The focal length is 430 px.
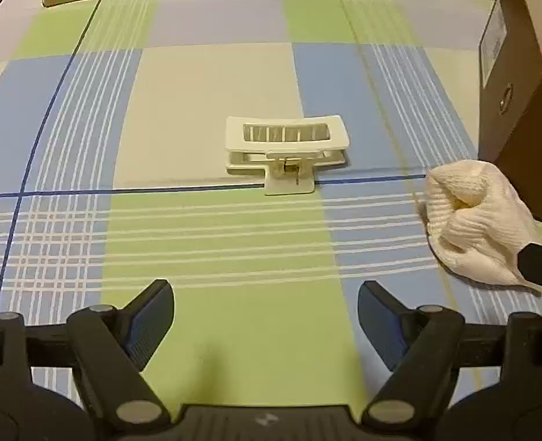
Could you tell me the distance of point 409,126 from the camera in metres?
0.344

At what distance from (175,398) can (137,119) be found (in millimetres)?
215

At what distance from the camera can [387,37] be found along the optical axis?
41.8 centimetres

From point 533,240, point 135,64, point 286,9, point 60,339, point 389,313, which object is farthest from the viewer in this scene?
point 286,9

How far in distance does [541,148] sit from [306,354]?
20.2 cm

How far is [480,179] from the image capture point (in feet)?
0.780

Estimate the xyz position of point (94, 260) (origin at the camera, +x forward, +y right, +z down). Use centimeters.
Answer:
(25.5, -11.0, 2.6)

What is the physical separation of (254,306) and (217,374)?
0.150 ft

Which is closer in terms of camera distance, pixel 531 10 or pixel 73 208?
pixel 73 208

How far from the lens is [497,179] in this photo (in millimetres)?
232

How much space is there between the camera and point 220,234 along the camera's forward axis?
27.4cm

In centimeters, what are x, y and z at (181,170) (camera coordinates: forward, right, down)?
(30.0, -6.3, -3.5)

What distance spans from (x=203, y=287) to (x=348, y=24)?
329 millimetres

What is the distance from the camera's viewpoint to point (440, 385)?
0.069 m

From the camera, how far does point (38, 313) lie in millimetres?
230

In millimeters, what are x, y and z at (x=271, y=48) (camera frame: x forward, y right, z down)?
(389, 0, -163)

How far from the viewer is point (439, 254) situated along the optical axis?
26.7cm

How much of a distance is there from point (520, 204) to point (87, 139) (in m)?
0.316

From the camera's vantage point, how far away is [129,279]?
0.250 meters

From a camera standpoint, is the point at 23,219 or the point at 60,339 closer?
the point at 60,339

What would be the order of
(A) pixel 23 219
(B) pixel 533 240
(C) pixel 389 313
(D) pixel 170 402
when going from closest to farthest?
(C) pixel 389 313 → (D) pixel 170 402 → (B) pixel 533 240 → (A) pixel 23 219

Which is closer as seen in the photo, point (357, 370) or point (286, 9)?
point (357, 370)

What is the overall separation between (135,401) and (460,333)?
0.070 metres
